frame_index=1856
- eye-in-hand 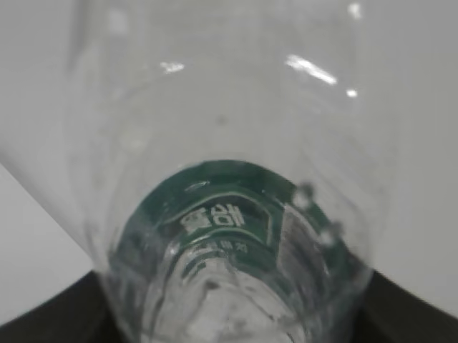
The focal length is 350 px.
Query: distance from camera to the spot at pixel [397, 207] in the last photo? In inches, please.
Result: 14.7
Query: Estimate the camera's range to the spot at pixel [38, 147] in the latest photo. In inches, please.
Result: 17.4
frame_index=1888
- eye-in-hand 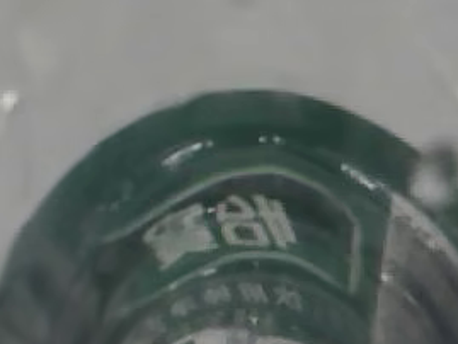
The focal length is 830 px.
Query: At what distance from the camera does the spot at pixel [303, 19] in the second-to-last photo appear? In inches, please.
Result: 14.6
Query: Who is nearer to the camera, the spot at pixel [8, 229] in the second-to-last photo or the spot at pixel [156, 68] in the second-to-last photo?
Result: spot at pixel [156, 68] in the second-to-last photo
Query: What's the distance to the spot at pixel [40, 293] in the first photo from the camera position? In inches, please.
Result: 16.4
